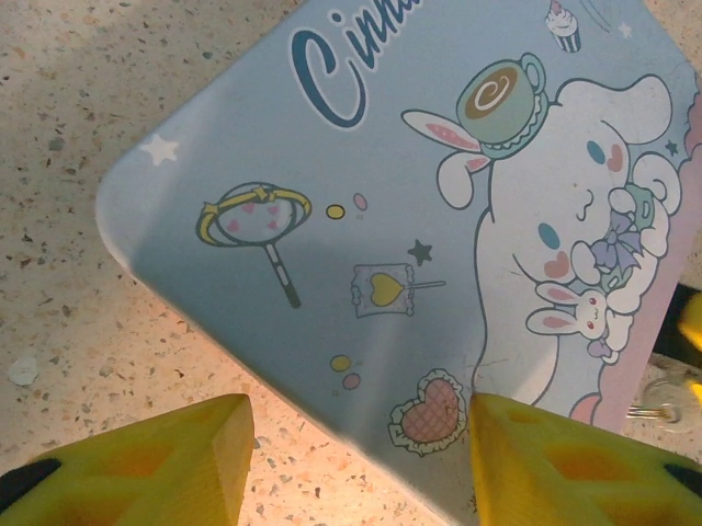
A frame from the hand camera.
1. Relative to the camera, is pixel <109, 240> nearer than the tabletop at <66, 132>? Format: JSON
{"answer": true}
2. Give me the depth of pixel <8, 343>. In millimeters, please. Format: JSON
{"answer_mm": 124}
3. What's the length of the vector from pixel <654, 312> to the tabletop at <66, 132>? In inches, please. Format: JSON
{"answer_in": 8}
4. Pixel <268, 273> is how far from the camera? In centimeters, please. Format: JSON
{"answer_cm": 8}
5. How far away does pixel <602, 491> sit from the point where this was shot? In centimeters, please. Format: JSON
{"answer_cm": 6}
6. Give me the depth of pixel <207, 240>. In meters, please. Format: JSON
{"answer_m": 0.08}
